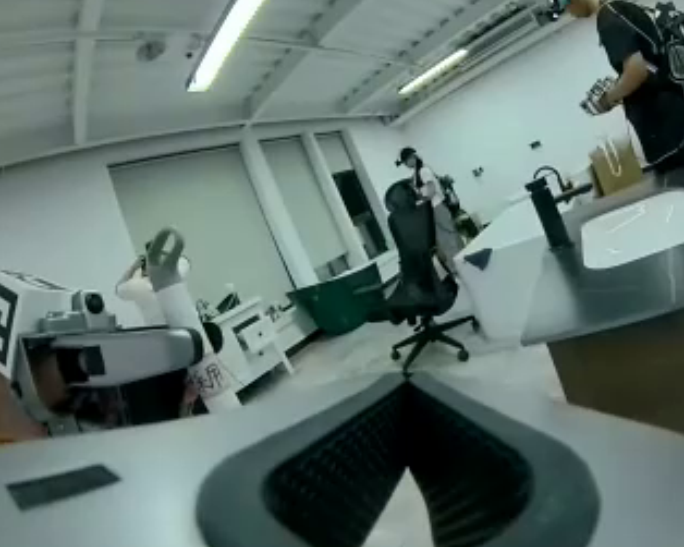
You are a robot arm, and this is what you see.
i need the depth for the surface at x=136, y=179
[metres] -> 3.13 m
What's the depth of the surface at x=630, y=42 in this frame, in metres? -> 0.78 m
Quick one: depth of the surface at x=626, y=7, in metres? -> 0.75 m
How far does the surface at x=565, y=495 sit from the surface at x=626, y=7, in metres? -> 1.72 m
I'd like the distance from the camera to the surface at x=565, y=495. [metres] -> 0.06 m
